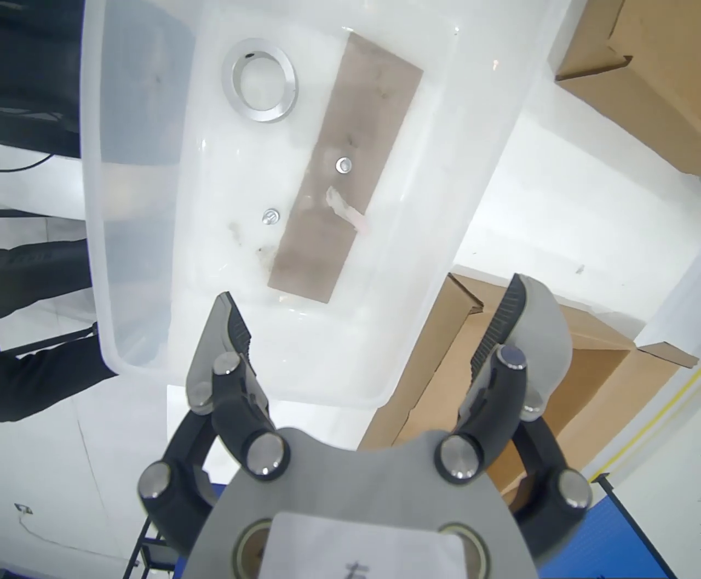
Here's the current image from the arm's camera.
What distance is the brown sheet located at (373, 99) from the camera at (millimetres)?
About 196 millimetres.
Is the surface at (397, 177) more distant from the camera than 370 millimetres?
No.
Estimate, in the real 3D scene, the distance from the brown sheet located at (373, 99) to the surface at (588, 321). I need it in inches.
About 12.4 inches.
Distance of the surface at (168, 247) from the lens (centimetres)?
About 22.0 centimetres.
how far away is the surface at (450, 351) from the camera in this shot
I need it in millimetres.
About 238 millimetres.
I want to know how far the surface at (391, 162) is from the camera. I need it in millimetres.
About 218 millimetres.
